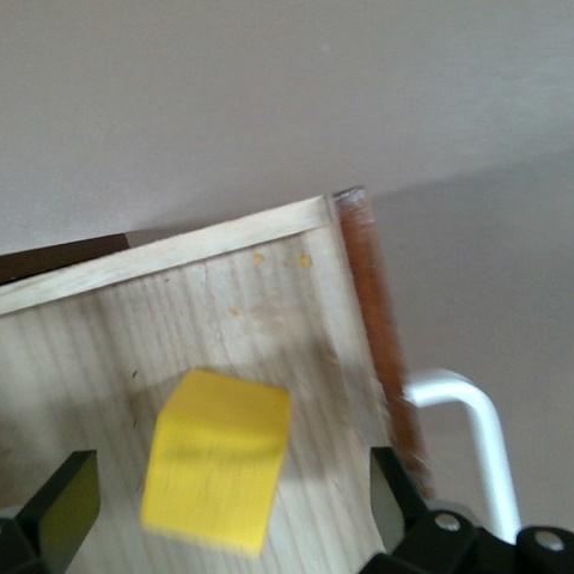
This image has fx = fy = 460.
- For the block, is its width over 8.9 centimetres?
- No.
- What depth does the camera see the block at, in centimeters?
- 14.8 centimetres.
